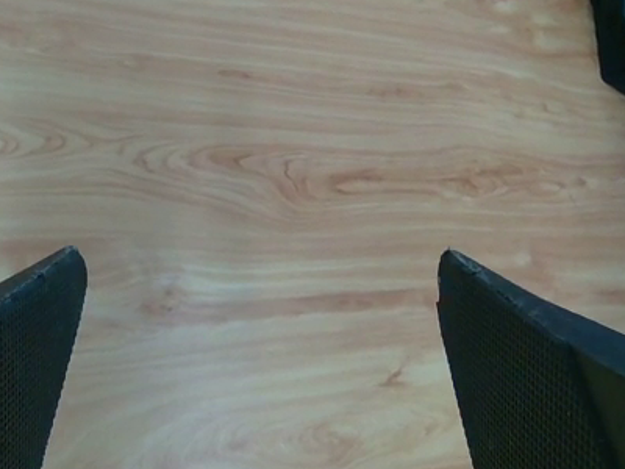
What's the distance from my viewpoint to the spot at [107, 191]?
Options: 2.670 meters | 0.758 meters | 1.422 meters | 0.404 meters
=> 0.404 meters
From this vantage point, how far off is the spot at [361, 297]?
Options: 0.492 meters | 0.262 meters
=> 0.492 meters
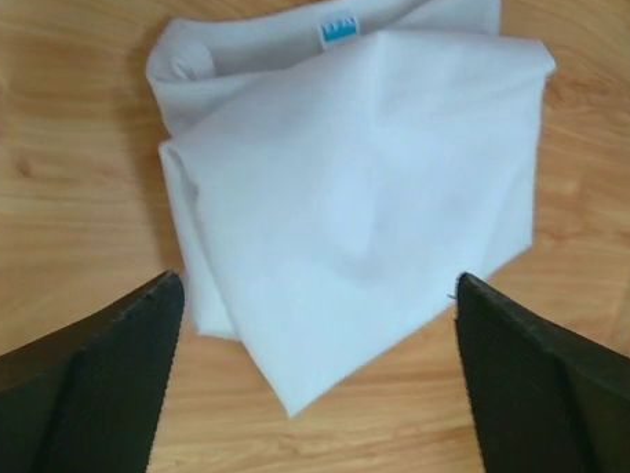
What's the distance from my viewpoint to the spot at [102, 283]?
Options: 0.282 meters | 0.456 meters
=> 0.282 meters
From this vantage point, how far off is the spot at [286, 213]?
Options: 0.477 meters | 0.167 meters | 0.282 meters
=> 0.282 meters
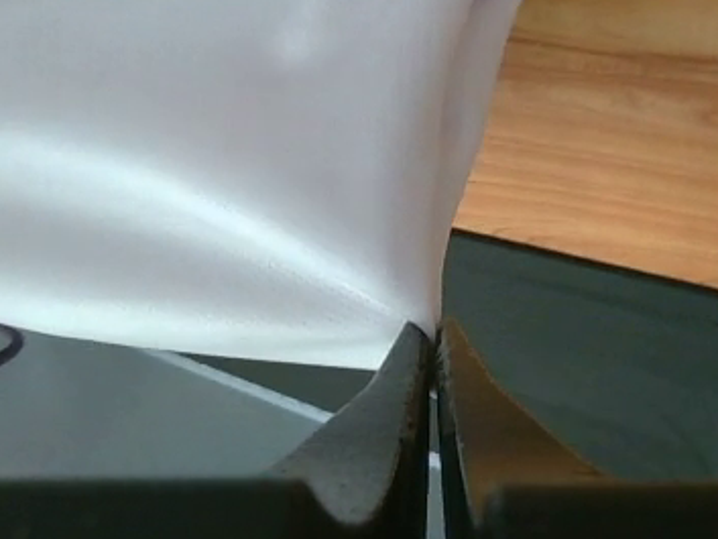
What's the distance from my viewpoint to the spot at [629, 169]?
Options: 0.424 meters | 1.830 meters | 0.880 meters | 0.204 meters
=> 0.204 meters
From this vantage point, how far off is the spot at [649, 424]?
Options: 0.253 meters | 0.074 meters | 0.137 meters | 0.467 meters
=> 0.253 meters
